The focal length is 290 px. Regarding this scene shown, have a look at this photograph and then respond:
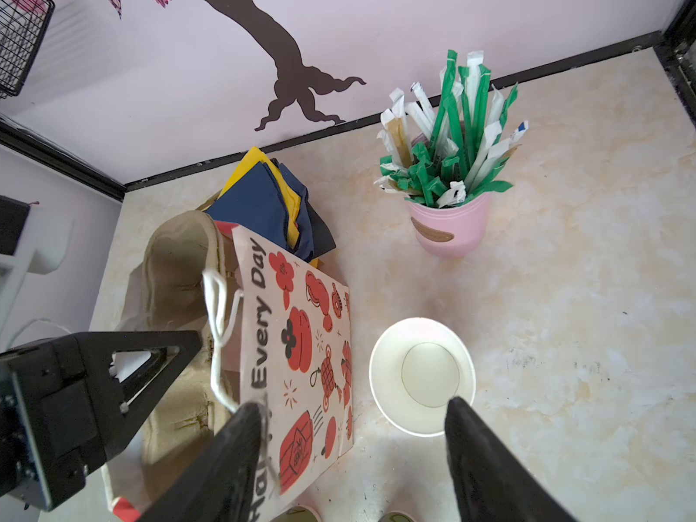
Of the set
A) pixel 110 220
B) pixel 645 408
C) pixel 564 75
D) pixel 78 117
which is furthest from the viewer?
pixel 110 220

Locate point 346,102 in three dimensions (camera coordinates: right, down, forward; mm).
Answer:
(-4, -296, 570)

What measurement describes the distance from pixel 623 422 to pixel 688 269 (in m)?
0.185

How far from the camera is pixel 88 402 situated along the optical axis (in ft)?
0.515

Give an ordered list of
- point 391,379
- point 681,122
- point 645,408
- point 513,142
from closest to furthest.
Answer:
point 513,142 → point 391,379 → point 645,408 → point 681,122

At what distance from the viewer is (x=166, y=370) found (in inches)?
8.07

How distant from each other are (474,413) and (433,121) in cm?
29.3

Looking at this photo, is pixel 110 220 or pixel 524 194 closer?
pixel 524 194

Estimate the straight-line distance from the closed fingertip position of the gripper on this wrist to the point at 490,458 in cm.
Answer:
4.3

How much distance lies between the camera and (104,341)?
0.557 ft

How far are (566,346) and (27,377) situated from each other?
47.3 centimetres

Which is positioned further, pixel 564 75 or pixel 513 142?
pixel 564 75

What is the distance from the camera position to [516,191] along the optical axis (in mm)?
430

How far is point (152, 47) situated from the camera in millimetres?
472

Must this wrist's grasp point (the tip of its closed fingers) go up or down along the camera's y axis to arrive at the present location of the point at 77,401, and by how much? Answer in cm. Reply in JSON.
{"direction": "down", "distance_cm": 2.0}

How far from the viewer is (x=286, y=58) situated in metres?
0.496

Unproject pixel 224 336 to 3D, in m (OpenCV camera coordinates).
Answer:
(-0.074, 0.042, 0.179)

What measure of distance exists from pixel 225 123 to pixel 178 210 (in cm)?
21.5

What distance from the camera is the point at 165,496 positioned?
0.206 feet

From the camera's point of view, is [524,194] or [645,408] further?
[524,194]

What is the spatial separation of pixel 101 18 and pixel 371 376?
2.014ft

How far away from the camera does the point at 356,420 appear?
0.420 metres

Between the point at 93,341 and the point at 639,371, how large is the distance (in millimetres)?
503

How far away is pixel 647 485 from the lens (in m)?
0.308

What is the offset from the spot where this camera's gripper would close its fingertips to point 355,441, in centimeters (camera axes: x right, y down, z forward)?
(1.0, 18.6, 31.7)

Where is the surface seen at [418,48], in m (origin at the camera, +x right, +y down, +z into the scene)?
(0.118, -0.337, 0.478)

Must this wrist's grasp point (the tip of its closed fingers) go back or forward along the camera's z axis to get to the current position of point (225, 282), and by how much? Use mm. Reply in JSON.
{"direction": "forward", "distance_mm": 90}
